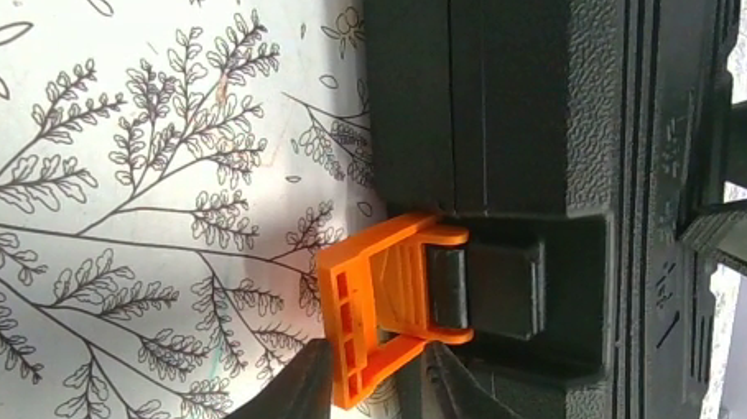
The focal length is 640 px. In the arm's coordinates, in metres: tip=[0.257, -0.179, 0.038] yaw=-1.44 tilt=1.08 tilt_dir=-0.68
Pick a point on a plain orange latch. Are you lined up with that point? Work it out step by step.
Plain orange latch: at (374, 271)
Spot straight below the gripper: (352, 345)
Offset right in the picture ≈ 0.017 m
Offset up in the picture ≈ 0.014 m
Picture right, in the arm's axes = (cos(yaw), sin(yaw)) = (cos(-1.44), sin(-1.44)) = (0.130, -0.991)
Picture up, in the arm's axes = (-sin(yaw), cos(yaw)) = (0.991, 0.130)
Move = offset right × picture right + offset up × picture up = 0.017 × (0.130, -0.991) + 0.014 × (0.991, 0.130) = (0.016, -0.015) m
Goal = tip + move = (0.257, -0.179) + (0.016, -0.015) = (0.273, -0.194) m
Length of the move = √(0.016² + (-0.015)²) = 0.022 m
Lined up (within 0.02 m)? 0.022 ≥ 0.02, so no
